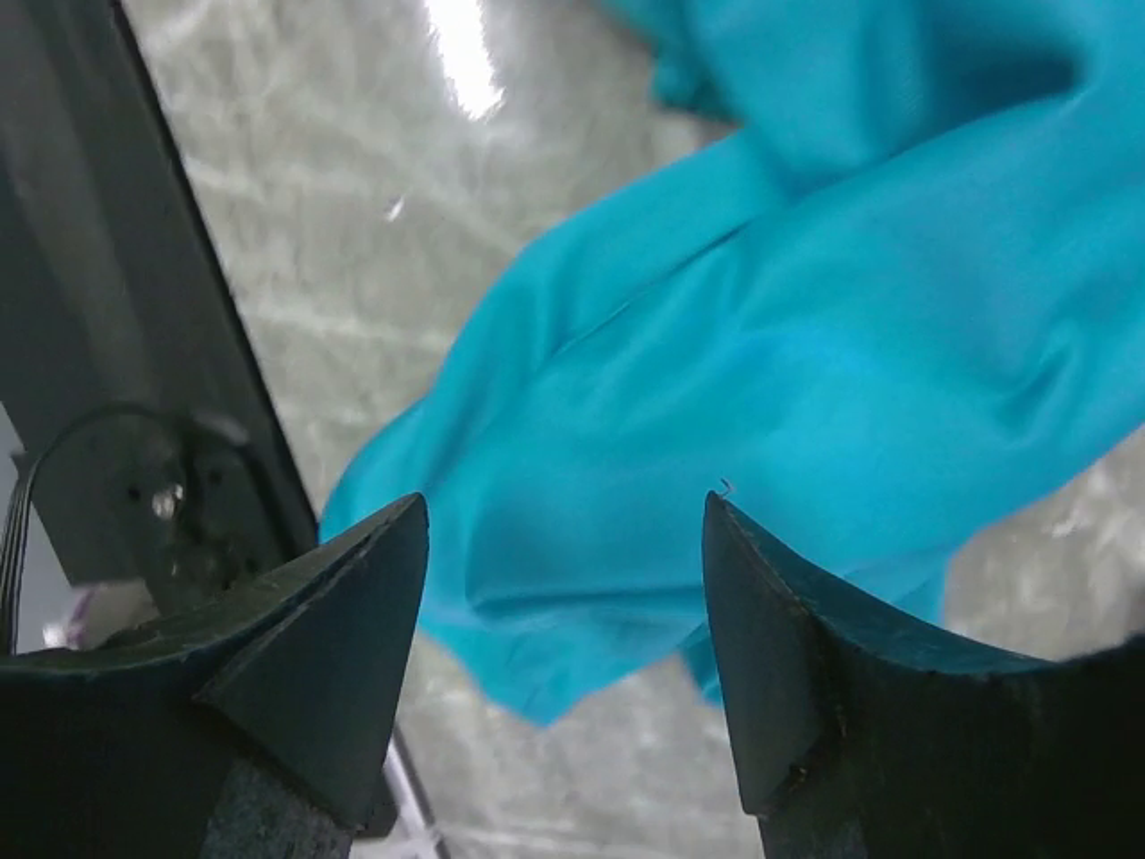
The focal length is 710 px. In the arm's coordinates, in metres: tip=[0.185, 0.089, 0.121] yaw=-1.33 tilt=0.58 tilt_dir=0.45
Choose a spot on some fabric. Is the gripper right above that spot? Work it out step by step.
Fabric: at (861, 317)
Spot straight below the gripper: (585, 456)
Error right in the image ≈ 0.070 m
Error up in the image ≈ 0.033 m
Image right, in the arm's axes = (cos(yaw), sin(yaw)) = (cos(-1.33), sin(-1.33)) = (0.238, -0.971)
Image up, in the arm's axes = (-sin(yaw), cos(yaw)) = (0.971, 0.238)
Move = error right * image right + error up * image up = 0.070 * (0.238, -0.971) + 0.033 * (0.971, 0.238) = (0.049, -0.060) m
Goal = tip + move = (0.185, 0.089) + (0.049, -0.060) = (0.234, 0.029) m
Distance to move = sqrt(0.049^2 + (-0.060)^2) = 0.077 m
Lined up (within 0.02 m)? 0.077 >= 0.02, so no
